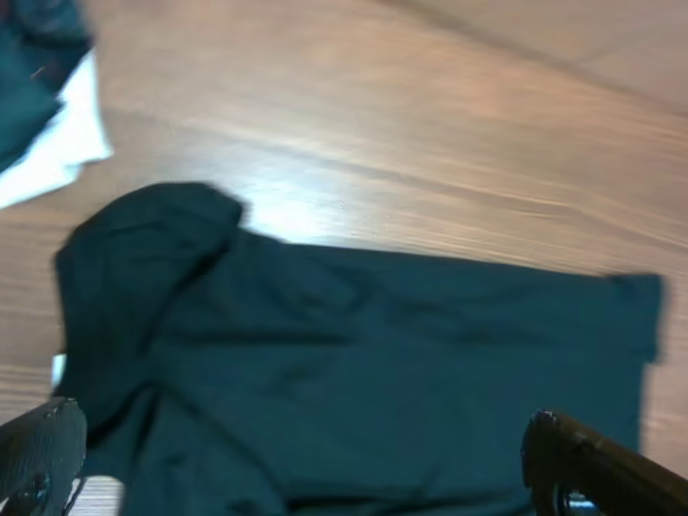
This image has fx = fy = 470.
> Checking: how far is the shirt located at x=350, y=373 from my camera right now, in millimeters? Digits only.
442
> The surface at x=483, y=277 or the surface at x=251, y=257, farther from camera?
surface at x=483, y=277
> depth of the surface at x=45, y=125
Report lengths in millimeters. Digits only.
318
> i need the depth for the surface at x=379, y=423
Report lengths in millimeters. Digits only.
453
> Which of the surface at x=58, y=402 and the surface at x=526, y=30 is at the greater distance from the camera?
surface at x=526, y=30
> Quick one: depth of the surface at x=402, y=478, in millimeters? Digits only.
462
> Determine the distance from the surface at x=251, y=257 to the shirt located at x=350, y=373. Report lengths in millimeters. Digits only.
144
